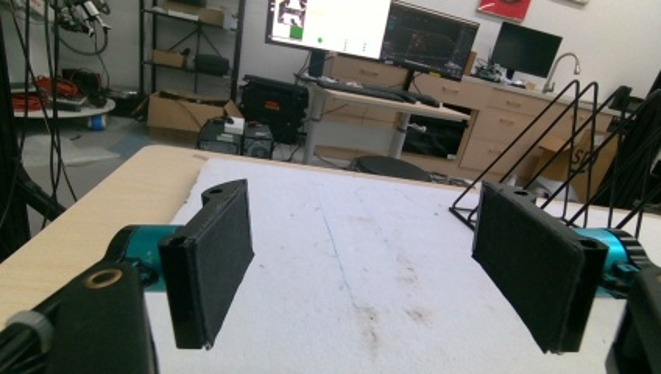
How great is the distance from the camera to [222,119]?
1.69 metres

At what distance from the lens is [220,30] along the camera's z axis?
2.94 meters

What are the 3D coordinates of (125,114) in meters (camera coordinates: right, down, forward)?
(-1.669, -0.586, 2.731)

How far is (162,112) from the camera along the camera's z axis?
7.616 ft

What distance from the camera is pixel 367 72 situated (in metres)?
2.62

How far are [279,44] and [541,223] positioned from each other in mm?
1740

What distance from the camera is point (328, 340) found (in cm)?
19.4

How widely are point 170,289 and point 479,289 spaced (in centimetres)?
26.3

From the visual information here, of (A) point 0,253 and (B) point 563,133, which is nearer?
(A) point 0,253

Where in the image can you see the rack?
(571, 123)

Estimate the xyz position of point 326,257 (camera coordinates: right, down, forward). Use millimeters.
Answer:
(-3, 57, 272)

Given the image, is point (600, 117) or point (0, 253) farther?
point (600, 117)

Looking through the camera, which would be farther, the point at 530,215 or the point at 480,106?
the point at 480,106

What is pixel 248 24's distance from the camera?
9.485 ft

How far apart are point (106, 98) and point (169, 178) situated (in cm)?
266.1

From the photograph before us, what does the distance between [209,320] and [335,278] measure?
18.3 centimetres

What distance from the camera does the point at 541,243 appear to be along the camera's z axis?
76mm

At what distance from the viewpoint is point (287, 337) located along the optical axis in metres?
0.19
